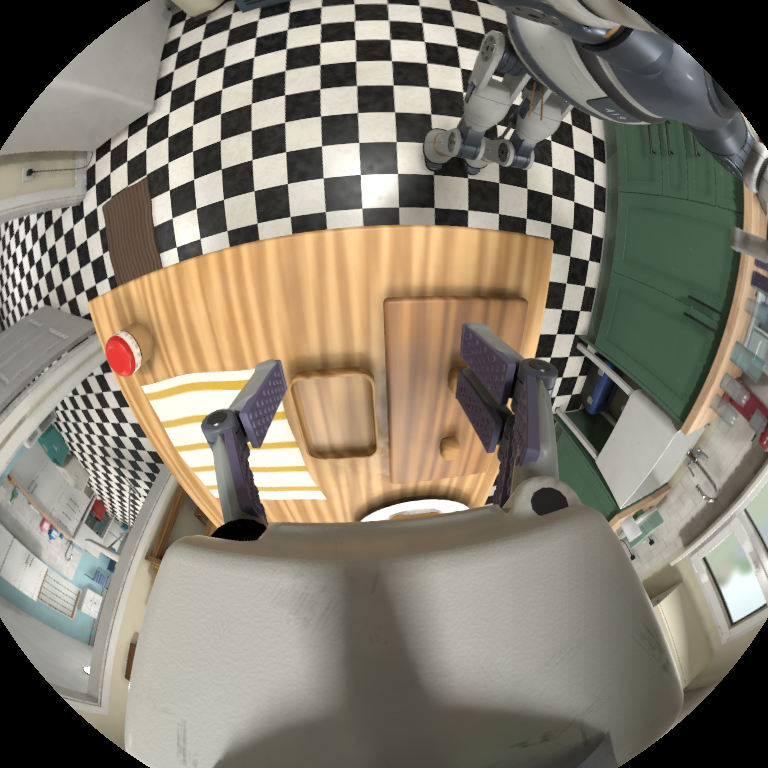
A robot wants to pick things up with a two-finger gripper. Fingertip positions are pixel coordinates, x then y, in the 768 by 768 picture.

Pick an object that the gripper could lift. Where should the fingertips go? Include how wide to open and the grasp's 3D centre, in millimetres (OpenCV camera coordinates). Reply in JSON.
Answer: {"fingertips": [[117, 324], [144, 372]], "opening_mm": 82, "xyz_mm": [-352, -49, 257]}

